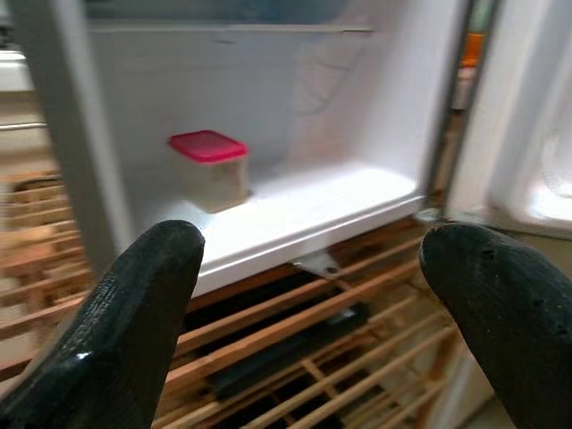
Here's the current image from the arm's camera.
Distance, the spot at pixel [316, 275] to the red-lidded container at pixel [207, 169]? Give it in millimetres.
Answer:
About 172 millimetres.
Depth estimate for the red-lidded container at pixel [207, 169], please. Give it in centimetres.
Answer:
39.4 centimetres, roughly.
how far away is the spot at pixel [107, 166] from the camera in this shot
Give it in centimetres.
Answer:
Depth: 24.8 centimetres.
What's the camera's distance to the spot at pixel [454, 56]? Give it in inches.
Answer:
Looks like 15.5 inches.
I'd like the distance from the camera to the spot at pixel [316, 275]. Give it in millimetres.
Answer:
Roughly 418 millimetres from the viewpoint.
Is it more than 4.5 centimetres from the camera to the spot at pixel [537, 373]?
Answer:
yes
